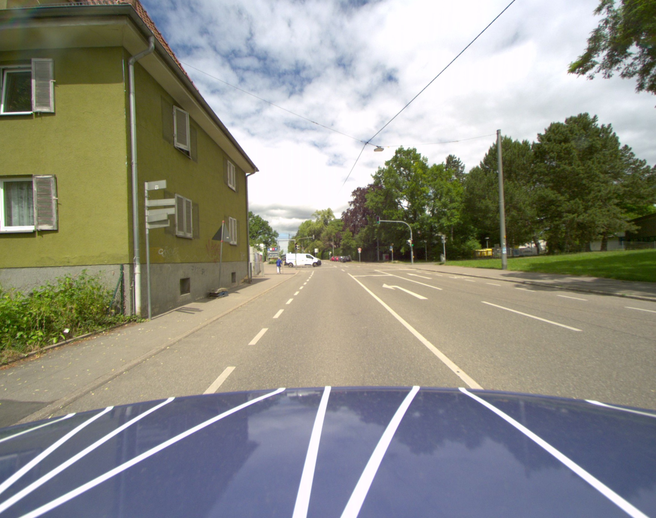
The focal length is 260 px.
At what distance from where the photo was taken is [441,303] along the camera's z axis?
27.8 feet

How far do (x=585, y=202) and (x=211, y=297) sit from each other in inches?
1524

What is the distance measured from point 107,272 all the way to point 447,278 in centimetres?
1690

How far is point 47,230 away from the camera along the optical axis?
601cm

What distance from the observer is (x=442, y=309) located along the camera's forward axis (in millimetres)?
7601

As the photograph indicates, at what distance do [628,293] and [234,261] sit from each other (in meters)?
15.7

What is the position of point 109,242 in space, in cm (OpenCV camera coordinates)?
(-506, -38, 606)

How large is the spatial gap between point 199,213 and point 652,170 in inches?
2032

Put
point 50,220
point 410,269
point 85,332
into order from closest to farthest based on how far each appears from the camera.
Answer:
point 85,332 → point 50,220 → point 410,269

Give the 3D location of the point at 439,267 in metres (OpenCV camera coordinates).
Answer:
(11.14, 0.83, 26.11)

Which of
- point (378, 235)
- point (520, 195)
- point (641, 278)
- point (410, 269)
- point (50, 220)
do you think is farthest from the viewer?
point (378, 235)

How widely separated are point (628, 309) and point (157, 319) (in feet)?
42.6

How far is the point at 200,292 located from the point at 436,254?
39414 millimetres

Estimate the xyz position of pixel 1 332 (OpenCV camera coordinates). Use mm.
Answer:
(-5102, 1157, 4107)

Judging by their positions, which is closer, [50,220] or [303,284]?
[50,220]

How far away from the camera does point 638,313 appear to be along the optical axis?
6696 millimetres

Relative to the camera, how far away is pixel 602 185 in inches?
1057

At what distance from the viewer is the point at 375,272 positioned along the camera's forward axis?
2284 centimetres

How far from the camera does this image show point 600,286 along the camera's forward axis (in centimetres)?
1069

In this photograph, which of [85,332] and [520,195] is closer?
[85,332]

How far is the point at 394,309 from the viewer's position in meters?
7.82

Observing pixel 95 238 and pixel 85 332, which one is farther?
pixel 95 238

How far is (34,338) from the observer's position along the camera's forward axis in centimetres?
460
